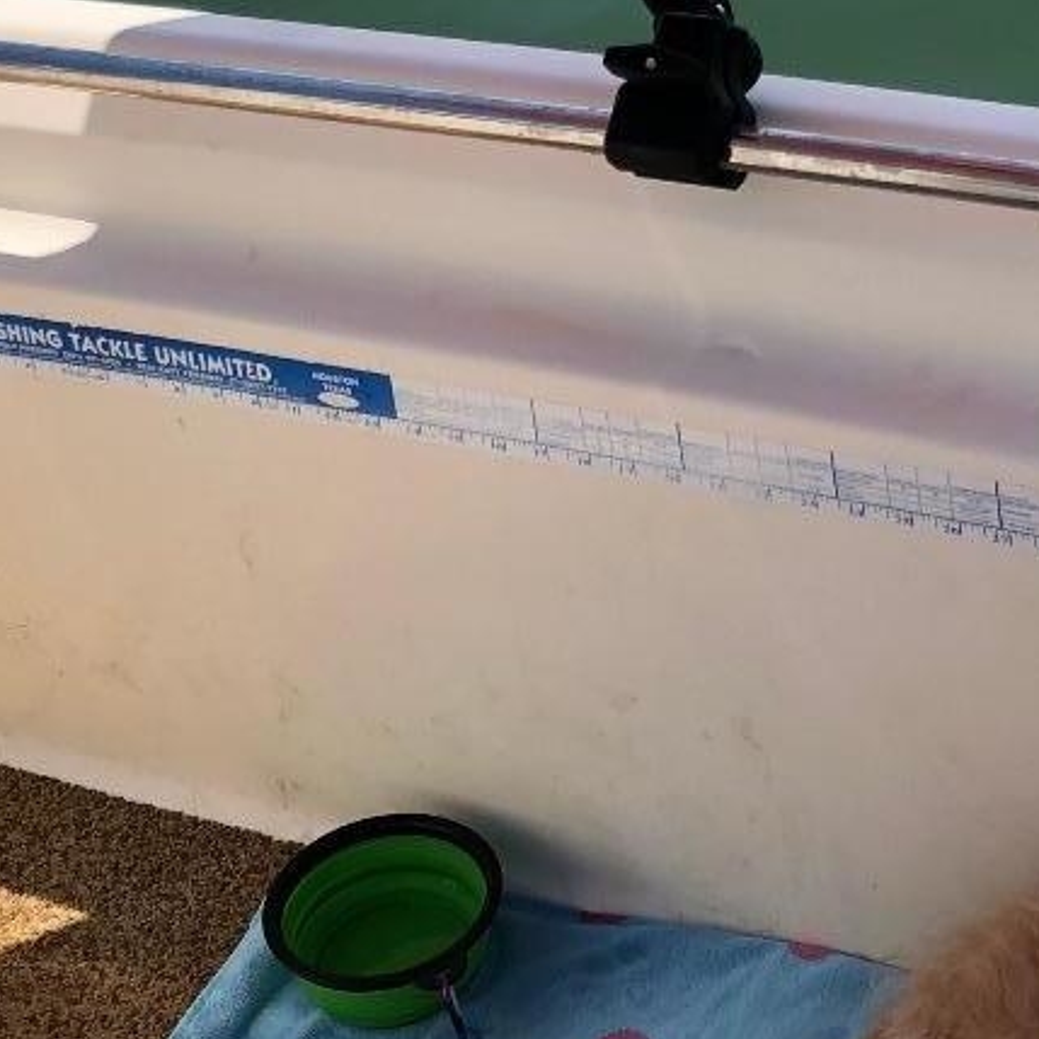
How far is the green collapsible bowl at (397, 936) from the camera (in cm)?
245.5
